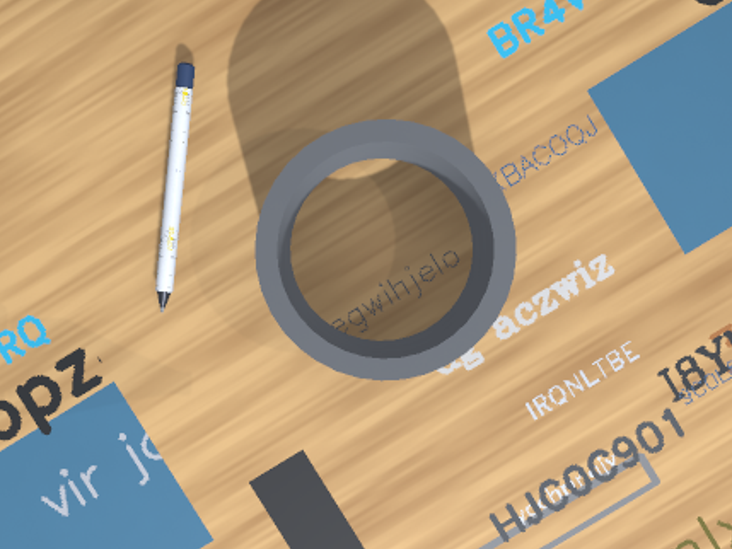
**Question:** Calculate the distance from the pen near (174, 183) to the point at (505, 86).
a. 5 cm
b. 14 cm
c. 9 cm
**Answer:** b

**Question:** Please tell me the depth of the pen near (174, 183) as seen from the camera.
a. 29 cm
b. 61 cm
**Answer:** a

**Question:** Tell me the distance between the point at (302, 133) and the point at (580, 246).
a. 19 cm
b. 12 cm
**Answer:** b

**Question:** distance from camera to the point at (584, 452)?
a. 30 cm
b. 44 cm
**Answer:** a

